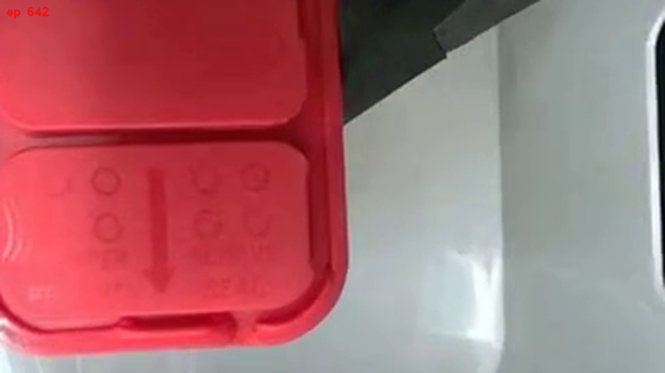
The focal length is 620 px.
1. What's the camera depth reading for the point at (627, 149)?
Around 12.8cm.
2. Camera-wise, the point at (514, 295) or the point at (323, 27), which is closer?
The point at (323, 27).
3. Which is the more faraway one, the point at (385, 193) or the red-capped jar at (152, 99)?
The point at (385, 193).
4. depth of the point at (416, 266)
Around 16.3cm.
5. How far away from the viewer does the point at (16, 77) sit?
Around 6.8cm.
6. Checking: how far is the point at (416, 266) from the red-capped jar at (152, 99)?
Around 10.5cm.
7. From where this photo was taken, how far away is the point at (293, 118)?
Around 7.6cm.
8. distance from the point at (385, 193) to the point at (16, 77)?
Around 10.8cm.
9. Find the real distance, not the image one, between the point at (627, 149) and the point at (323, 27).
Around 7.6cm.
